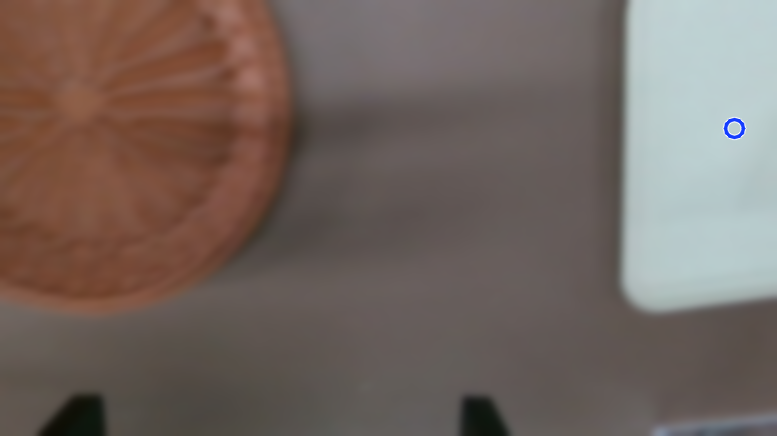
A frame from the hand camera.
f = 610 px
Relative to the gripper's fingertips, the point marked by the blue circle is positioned 31.0 cm to the right, 6.6 cm up and 29.2 cm forward.
